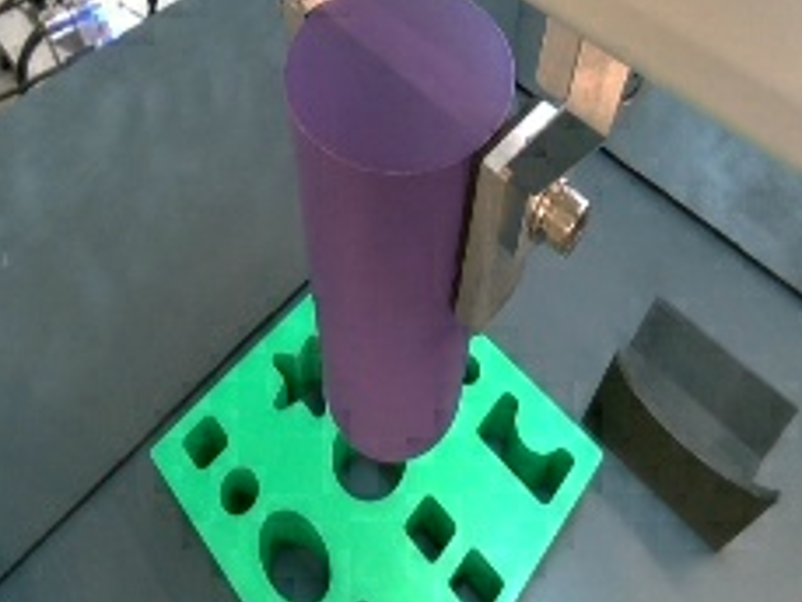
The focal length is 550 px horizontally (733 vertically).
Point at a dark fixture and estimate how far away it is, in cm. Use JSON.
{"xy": [691, 414], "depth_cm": 45.7}
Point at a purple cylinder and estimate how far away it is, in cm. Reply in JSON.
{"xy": [386, 232], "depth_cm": 11.4}
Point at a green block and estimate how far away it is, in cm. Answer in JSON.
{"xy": [243, 477], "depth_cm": 39.1}
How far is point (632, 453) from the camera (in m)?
0.429
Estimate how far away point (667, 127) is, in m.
0.607
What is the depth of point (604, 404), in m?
0.432
